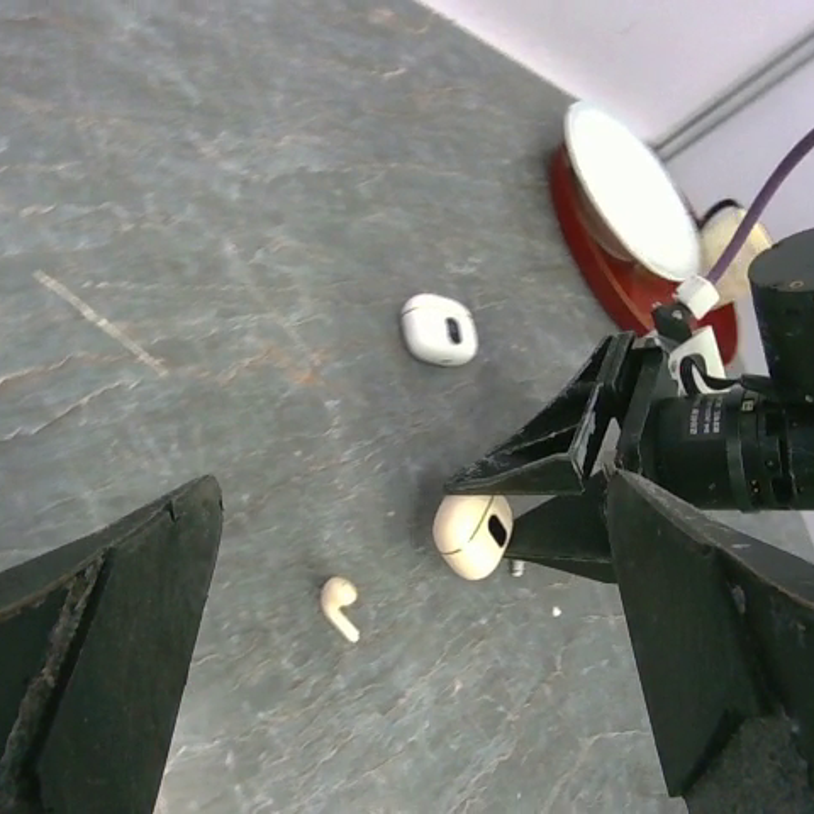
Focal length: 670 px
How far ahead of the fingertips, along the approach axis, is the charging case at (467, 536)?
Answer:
8.3 centimetres
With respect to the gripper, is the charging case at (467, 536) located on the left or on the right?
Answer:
right
